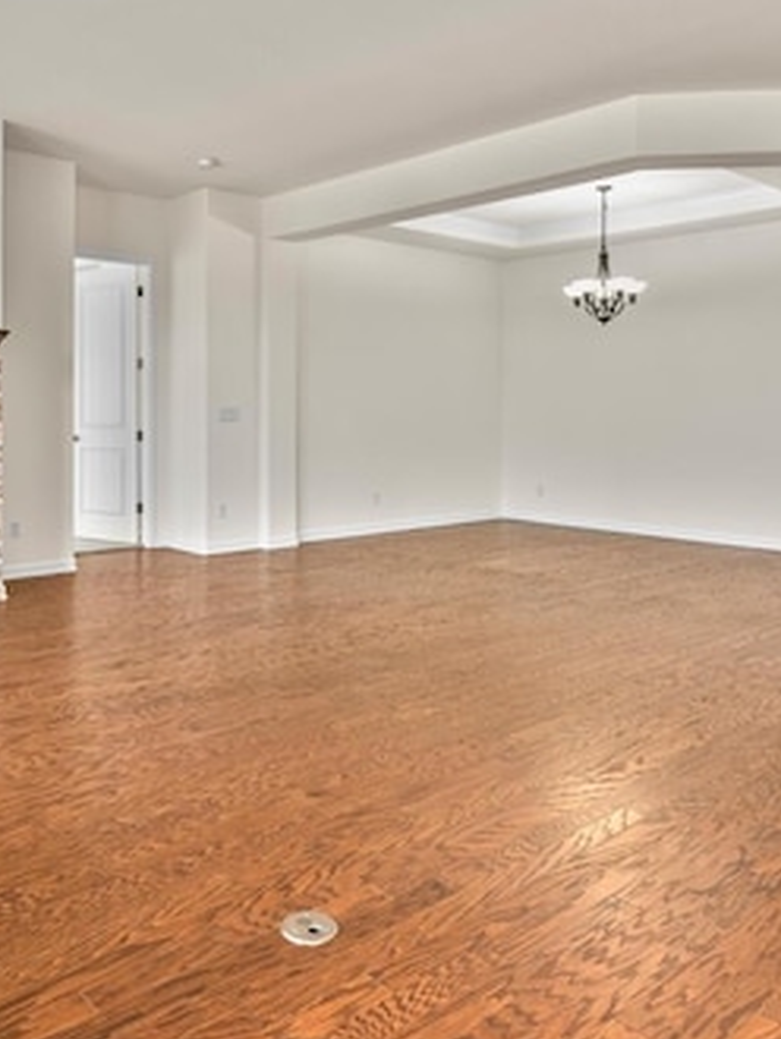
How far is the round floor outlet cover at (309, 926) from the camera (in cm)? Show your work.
Endpoints: (278, 928), (340, 928)
Physical size ≈ 14.1 cm
Size in pixels = 340 − 278 = 62 px
Focal length ≈ 990 px
Depth = focal length × physical size / size in pixels = 990 × 14.1 / 62 = 225.1 cm
